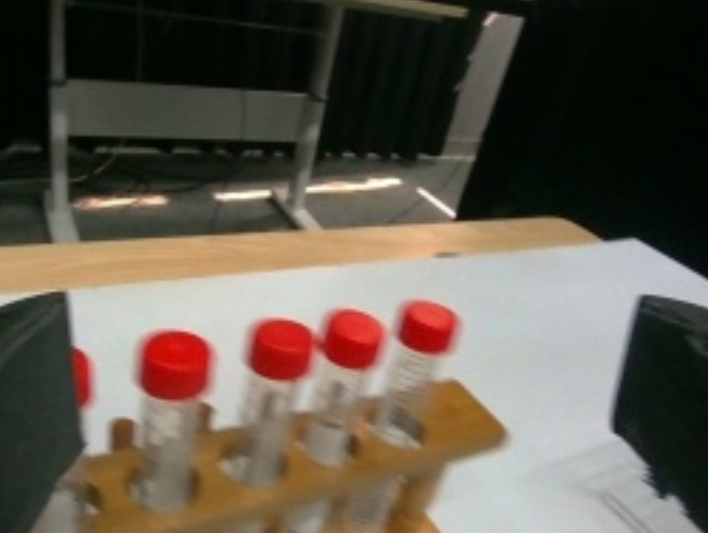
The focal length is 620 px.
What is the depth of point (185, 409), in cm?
17.3
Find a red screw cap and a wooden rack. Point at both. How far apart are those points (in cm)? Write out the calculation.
Red screw cap: at (429, 321), depth ≈ 21.0 cm
Wooden rack: at (128, 531), depth ≈ 17.5 cm
Gap across the image ≈ 11.0 cm
Depth gap = 21.0 − 17.5 = 3.5 cm
Total distance = √(gap across the image² + depth gap²) = √(11.0² + 3.5²) = 11.5 cm
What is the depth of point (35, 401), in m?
0.081
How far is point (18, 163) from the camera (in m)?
2.006
